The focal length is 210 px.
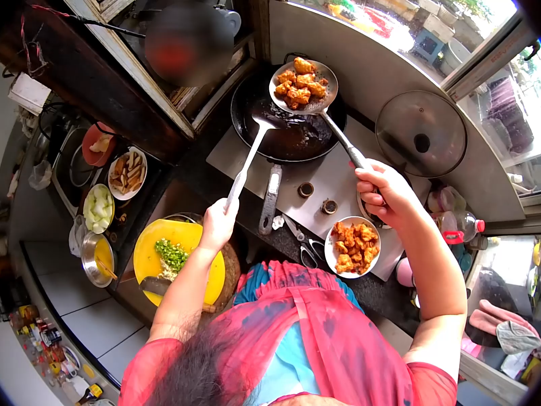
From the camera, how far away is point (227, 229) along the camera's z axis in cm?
38.3

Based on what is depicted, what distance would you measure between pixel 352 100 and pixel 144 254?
0.909 meters

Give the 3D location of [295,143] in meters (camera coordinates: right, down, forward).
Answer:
(0.073, -0.170, 0.578)

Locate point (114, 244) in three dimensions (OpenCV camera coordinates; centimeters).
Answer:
(-57.0, 14.9, 59.7)

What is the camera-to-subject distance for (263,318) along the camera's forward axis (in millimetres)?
253

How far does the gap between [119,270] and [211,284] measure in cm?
40.2

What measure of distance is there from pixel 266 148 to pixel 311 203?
234 millimetres

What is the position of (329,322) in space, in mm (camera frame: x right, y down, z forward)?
(81, 162, 242)

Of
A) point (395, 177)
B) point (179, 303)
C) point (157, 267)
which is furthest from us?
point (157, 267)

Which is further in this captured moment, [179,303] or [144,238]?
[144,238]

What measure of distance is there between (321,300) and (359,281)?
40.9 cm

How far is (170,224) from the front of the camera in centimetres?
65.3

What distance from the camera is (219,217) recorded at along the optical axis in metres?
0.395

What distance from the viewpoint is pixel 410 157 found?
0.673 m

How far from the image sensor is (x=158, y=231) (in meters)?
0.647

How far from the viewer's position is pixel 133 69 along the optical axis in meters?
0.282

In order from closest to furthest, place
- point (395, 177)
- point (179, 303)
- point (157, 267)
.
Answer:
1. point (395, 177)
2. point (179, 303)
3. point (157, 267)

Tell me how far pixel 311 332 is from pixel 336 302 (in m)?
0.078

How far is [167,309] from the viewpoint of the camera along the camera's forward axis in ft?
1.079

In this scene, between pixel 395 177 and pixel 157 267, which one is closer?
pixel 395 177

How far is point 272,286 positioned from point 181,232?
0.389 metres

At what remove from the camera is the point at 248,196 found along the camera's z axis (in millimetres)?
1012

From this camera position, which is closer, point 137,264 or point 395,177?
point 395,177
